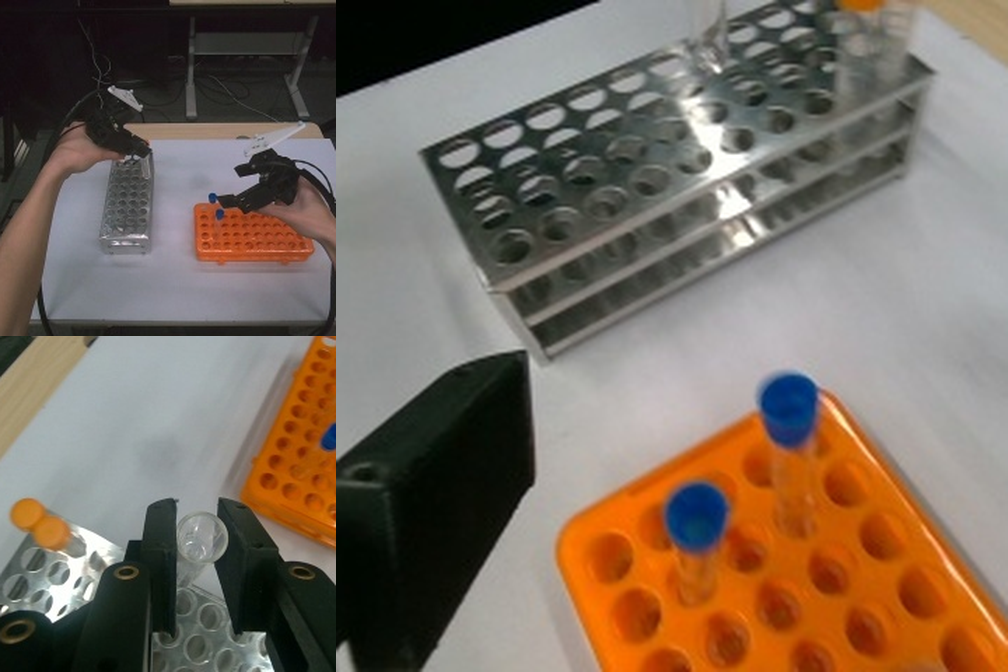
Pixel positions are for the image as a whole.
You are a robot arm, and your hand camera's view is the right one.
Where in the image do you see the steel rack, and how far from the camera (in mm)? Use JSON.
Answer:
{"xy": [659, 180], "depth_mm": 289}

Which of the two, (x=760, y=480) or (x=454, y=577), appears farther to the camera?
(x=760, y=480)

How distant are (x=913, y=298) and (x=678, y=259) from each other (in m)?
0.128

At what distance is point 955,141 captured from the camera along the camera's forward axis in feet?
1.211

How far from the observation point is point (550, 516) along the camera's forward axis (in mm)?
286

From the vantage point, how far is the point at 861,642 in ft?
0.658

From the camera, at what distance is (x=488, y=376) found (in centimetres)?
9.0

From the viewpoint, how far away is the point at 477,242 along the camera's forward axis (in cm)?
27.7

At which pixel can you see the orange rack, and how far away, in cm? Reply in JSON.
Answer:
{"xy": [855, 574], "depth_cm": 20.9}

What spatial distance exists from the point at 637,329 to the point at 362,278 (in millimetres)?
171

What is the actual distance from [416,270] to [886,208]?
0.917ft

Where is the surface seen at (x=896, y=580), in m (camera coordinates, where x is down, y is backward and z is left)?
(0.085, -0.206, -0.079)

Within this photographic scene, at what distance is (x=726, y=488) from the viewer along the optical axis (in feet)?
0.771

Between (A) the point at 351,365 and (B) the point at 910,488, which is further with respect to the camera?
(A) the point at 351,365

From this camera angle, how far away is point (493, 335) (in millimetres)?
341

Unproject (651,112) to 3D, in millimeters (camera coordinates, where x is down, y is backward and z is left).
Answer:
(-112, -306, 10)

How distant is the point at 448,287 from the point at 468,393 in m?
0.296

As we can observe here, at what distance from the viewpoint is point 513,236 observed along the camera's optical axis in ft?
0.913

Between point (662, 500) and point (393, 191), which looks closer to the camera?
point (662, 500)
